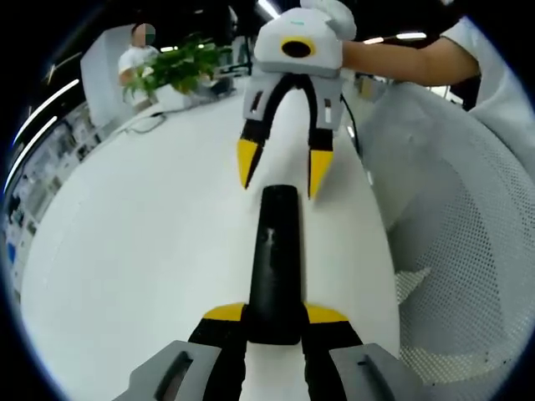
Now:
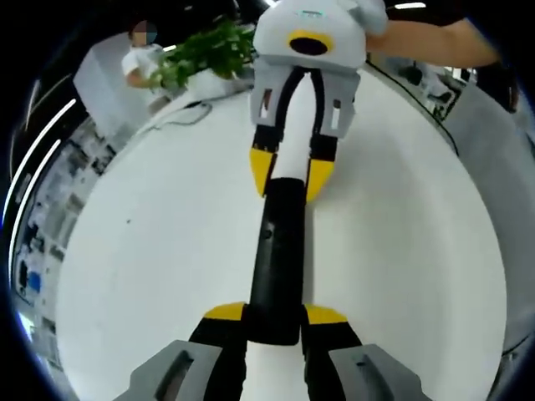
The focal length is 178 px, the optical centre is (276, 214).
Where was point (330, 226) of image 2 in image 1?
[162, 216]
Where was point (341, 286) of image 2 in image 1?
[147, 259]
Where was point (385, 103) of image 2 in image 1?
[304, 116]
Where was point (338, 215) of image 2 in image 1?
[171, 208]
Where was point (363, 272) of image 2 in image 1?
[163, 253]
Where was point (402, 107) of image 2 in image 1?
hidden
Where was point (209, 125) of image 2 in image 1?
[153, 135]
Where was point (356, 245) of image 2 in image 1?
[169, 232]
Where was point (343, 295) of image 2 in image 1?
[145, 266]
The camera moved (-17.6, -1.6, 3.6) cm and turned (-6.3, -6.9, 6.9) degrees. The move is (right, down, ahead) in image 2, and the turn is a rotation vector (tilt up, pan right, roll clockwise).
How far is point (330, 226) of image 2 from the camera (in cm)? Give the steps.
Same point in image 1: (162, 216)
Lens distortion: too large to triangulate
Estimated depth ~ 17.4 cm
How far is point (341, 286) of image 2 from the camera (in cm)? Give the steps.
Same point in image 1: (147, 259)
Lens distortion: too large to triangulate
Estimated depth ~ 14.1 cm
